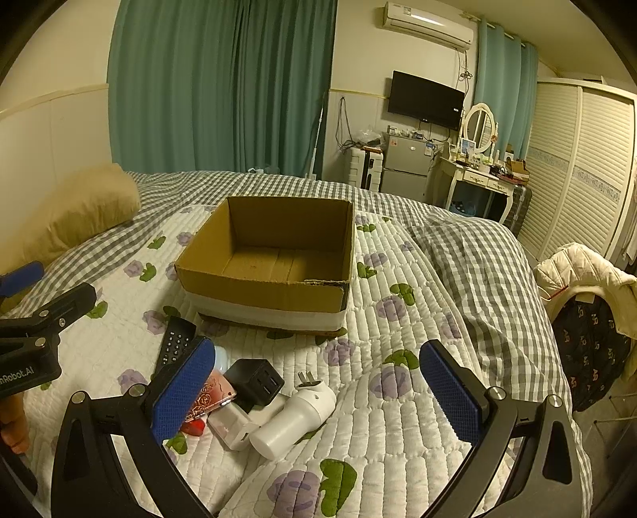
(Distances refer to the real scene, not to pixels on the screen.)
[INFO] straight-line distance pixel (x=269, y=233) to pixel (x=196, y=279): 19.5 cm.
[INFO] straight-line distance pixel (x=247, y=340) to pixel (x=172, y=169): 151.7 cm.
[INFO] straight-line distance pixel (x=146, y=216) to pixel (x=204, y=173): 35.9 cm.
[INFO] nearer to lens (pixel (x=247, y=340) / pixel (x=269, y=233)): Pixel (x=247, y=340).
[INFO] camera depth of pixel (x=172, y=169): 132.7 cm.
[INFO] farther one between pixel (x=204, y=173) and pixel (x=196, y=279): Pixel (x=204, y=173).
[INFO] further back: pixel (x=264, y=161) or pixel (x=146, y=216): Pixel (x=264, y=161).
